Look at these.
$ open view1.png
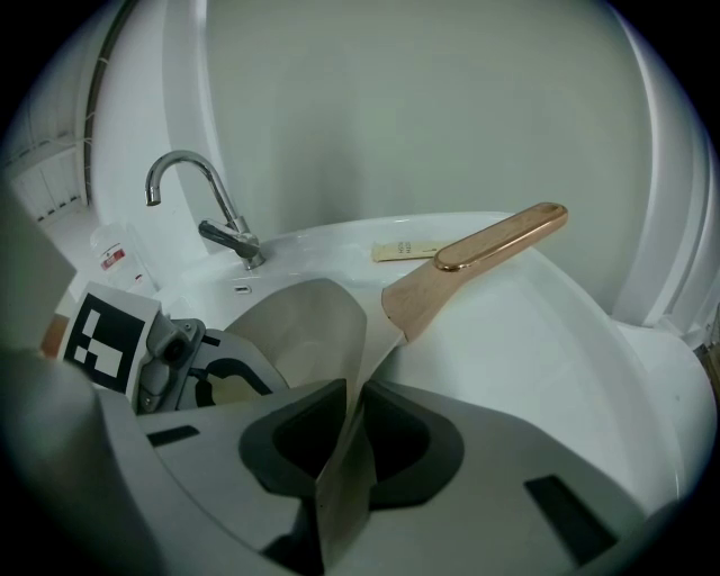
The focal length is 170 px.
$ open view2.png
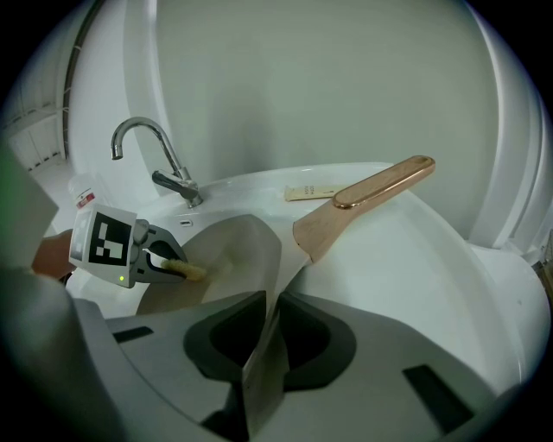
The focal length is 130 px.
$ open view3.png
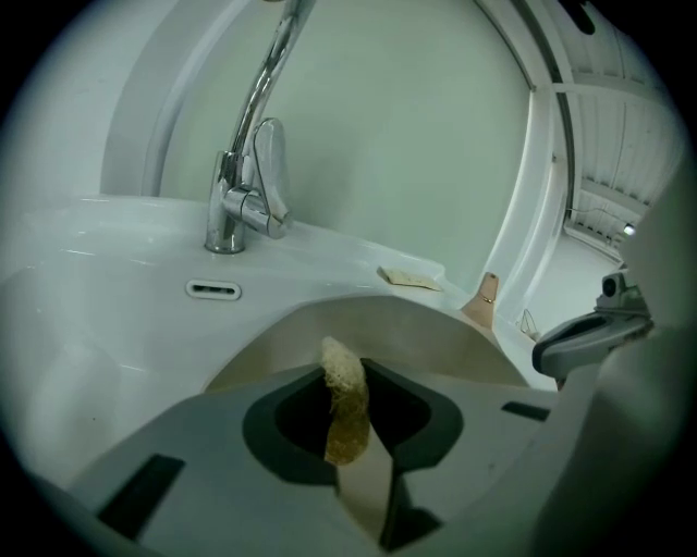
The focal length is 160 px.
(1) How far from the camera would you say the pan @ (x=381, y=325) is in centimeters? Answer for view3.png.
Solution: around 21.0 cm
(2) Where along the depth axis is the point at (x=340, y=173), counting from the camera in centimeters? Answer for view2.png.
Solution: around 25.4 cm
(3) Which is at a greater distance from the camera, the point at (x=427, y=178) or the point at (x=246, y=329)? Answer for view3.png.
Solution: the point at (x=427, y=178)
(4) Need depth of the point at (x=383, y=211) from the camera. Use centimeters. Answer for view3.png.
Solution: around 43.9 cm
